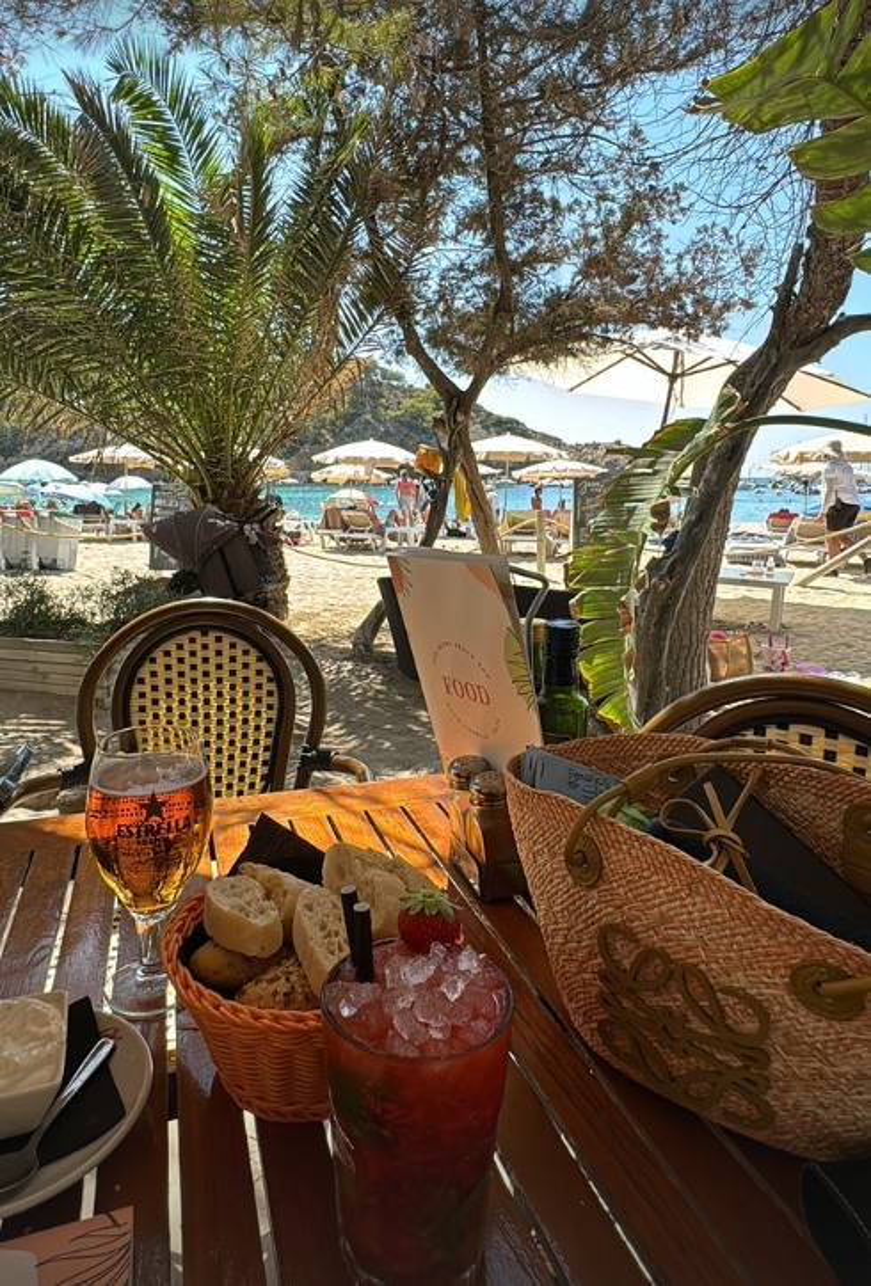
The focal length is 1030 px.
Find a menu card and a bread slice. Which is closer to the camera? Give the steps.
Menu card: pixel (468, 652), depth ≈ 93.4 cm
Bread slice: pixel (319, 933), depth ≈ 68.2 cm
Depths: 68.2 < 93.4
Answer: bread slice
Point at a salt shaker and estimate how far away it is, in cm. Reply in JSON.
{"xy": [489, 841], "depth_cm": 96.8}
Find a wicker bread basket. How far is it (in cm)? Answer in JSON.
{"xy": [251, 1038], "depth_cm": 63.8}
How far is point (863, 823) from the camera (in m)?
0.741
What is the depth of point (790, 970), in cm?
58.7
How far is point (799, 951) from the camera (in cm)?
58.3
